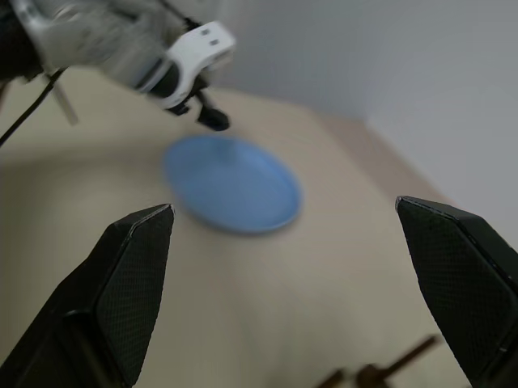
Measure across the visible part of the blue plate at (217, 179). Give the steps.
Actual span ~ 19.1 cm
Opposite edges: (165, 162), (300, 207)
Apparent span = sqrt((300 - 165)**2 + (207 - 162)**2) = 142 px
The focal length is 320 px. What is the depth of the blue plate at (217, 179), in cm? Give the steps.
Depth = focal length * actual span / apparent span = 320 * 19.1 / 142 = 43.0 cm
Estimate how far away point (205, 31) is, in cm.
34.3
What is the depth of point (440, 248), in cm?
7.8
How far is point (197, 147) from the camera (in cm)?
45.6
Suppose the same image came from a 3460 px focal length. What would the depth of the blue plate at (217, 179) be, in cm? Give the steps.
Depth = focal length * actual span / apparent span = 3460 * 19.1 / 142 = 465.4 cm
